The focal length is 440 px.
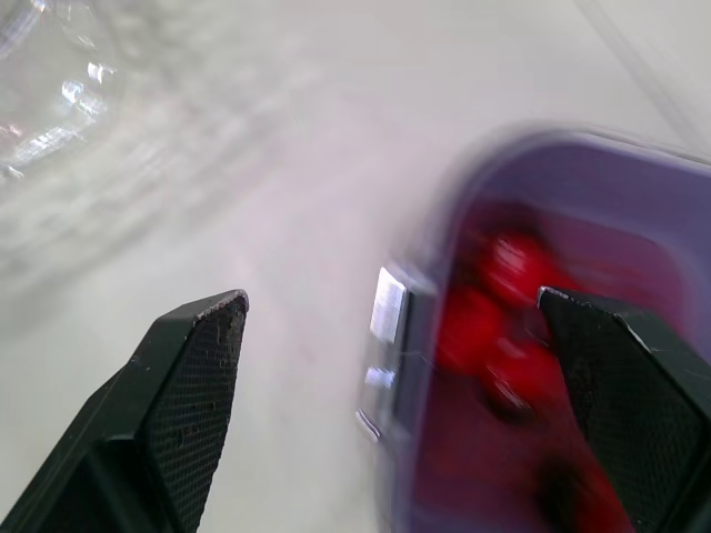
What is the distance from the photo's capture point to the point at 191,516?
0.07 m

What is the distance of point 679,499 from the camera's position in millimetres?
60

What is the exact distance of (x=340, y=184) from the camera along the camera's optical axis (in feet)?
0.61

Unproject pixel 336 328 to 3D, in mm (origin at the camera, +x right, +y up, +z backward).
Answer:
(-8, -25, -176)

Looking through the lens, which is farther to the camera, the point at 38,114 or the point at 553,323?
the point at 38,114

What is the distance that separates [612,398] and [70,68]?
0.21m

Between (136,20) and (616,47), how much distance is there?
0.22m

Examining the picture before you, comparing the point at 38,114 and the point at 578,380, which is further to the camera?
the point at 38,114

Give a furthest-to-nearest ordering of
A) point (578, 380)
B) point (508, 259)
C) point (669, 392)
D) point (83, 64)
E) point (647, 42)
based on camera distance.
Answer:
point (647, 42) → point (83, 64) → point (508, 259) → point (578, 380) → point (669, 392)

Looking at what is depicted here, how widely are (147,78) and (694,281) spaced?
0.777 feet

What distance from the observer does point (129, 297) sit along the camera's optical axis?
0.564 feet

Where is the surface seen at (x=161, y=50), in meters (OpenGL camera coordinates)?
(-0.080, 0.088, -0.179)

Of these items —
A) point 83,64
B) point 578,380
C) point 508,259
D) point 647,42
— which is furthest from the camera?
point 647,42

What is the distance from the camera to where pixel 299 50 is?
189 millimetres

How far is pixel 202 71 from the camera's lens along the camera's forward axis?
182mm

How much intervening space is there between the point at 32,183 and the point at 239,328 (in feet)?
0.43

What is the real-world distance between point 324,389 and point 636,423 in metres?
0.12

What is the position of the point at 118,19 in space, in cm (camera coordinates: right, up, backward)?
(-9.7, 10.0, -17.7)

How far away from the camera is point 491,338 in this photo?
0.476 ft

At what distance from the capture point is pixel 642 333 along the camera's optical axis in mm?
69

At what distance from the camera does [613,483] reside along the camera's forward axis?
0.07 m

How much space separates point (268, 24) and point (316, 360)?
0.472 feet

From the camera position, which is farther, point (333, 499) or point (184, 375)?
point (333, 499)
